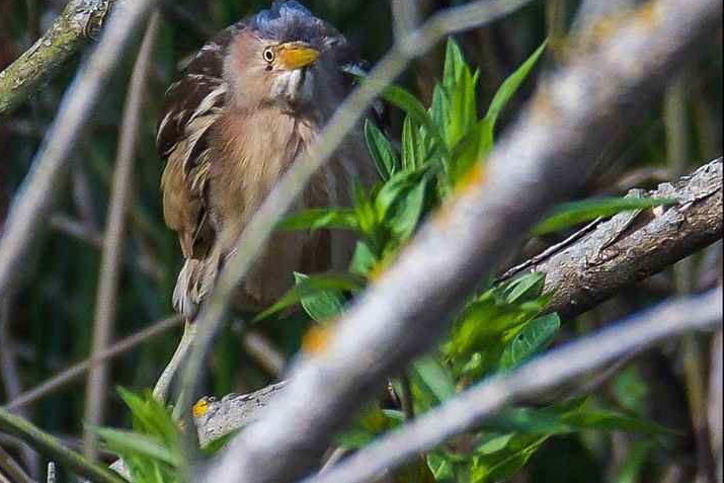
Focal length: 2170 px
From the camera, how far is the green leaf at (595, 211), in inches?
Approximately 40.4 inches.
